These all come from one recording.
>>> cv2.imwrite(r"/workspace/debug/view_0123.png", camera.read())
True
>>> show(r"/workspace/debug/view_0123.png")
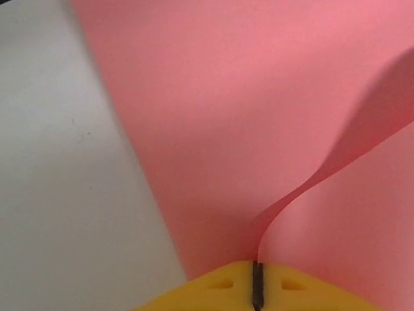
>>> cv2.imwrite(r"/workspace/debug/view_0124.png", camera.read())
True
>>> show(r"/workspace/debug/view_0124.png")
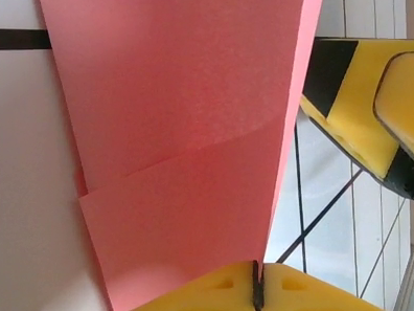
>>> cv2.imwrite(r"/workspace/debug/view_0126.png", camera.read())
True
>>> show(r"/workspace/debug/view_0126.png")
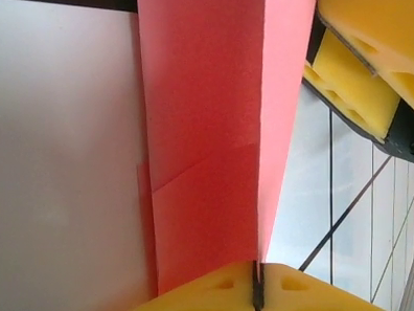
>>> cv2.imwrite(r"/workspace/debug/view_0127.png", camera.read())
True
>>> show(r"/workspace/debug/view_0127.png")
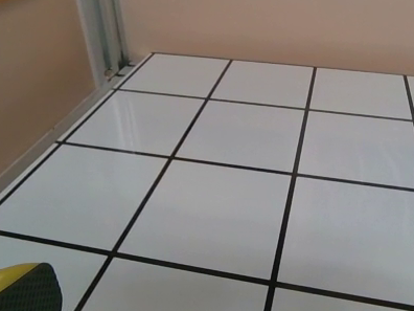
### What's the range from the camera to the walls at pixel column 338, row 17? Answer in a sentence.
The distance from the camera to the walls at pixel column 338, row 17 comes out to 440 mm.

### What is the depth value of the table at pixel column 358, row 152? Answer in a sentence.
From the viewpoint of this photo, the table at pixel column 358, row 152 is 330 mm away.

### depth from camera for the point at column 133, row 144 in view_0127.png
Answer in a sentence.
Relative to the camera, the point at column 133, row 144 in view_0127.png sits at a depth of 360 mm.

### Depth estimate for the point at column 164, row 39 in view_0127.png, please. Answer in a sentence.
The point at column 164, row 39 in view_0127.png appears at a camera distance of 520 mm.

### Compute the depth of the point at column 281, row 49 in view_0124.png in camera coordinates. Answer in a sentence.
The point at column 281, row 49 in view_0124.png is at a depth of 78 mm.

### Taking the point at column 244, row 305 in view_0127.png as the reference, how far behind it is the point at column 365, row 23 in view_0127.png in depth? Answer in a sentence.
The depth of the point at column 365, row 23 in view_0127.png exceeds that of the point at column 244, row 305 in view_0127.png by 208 mm.

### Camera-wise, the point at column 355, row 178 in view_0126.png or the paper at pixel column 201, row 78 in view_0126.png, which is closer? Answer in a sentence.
Looking at the point at column 355, row 178 in view_0126.png and the paper at pixel column 201, row 78 in view_0126.png, what sits nearer the lens is the paper at pixel column 201, row 78 in view_0126.png.

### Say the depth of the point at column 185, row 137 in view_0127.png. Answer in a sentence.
The image puts the point at column 185, row 137 in view_0127.png at a depth of 363 mm.

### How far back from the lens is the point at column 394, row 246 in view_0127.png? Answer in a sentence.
Judging by eye, the point at column 394, row 246 in view_0127.png is 249 mm from the camera.

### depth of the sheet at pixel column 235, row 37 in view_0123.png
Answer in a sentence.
Relative to the camera, the sheet at pixel column 235, row 37 in view_0123.png sits at a depth of 99 mm.

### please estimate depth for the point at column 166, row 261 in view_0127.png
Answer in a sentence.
The point at column 166, row 261 in view_0127.png has a depth from the camera of 256 mm.

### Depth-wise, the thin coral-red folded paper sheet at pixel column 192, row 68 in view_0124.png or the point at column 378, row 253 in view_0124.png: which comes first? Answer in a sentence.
Of the thin coral-red folded paper sheet at pixel column 192, row 68 in view_0124.png and the point at column 378, row 253 in view_0124.png, the lower depth value goes to the thin coral-red folded paper sheet at pixel column 192, row 68 in view_0124.png.

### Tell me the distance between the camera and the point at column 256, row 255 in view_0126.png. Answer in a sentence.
The point at column 256, row 255 in view_0126.png sits 85 mm from the camera.

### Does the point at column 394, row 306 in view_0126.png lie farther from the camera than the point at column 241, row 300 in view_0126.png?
Yes

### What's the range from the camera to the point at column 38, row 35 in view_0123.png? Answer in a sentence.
The point at column 38, row 35 in view_0123.png has a depth from the camera of 100 mm.

